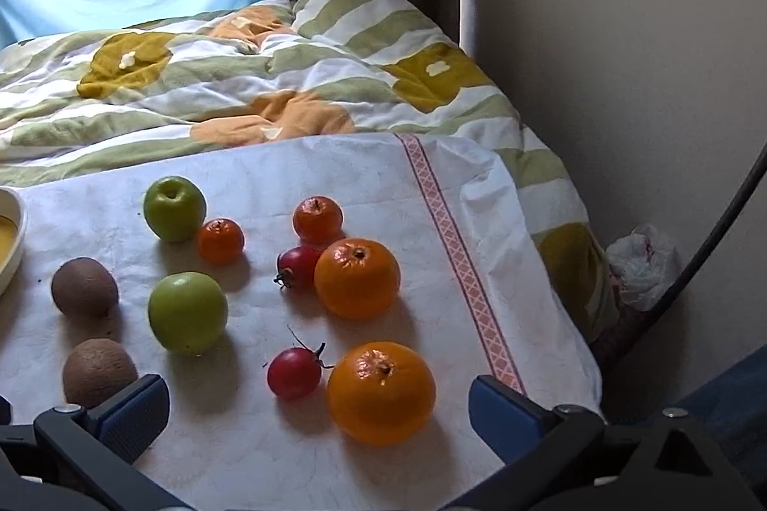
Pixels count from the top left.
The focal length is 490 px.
Question: To stretch a string straight from the camera to one object, which needs the longer string, the orange at column 382, row 386 or the apple at column 173, row 204?
Answer: the apple

Question: If the apple at column 173, row 204 were knocked directly away from the orange at column 382, row 386, would it slide toward the right or left edge of the picture?
Answer: left

Question: If a person described the orange at column 382, row 386 as being to the left of the apple at column 173, row 204 here, did they get it right?
Answer: no

Question: After rotating the image 180 degrees, would the apple at column 173, row 204 be shown lower than the orange at column 382, row 386?
Answer: yes

Question: If a scanner read this picture from top to bottom, which of the apple at column 173, row 204 or the orange at column 382, row 386 would get scanned last?
Answer: the orange

Question: Would the orange at column 382, row 386 need a longer hook than the apple at column 173, row 204 to pull it in to the camera?
Answer: no

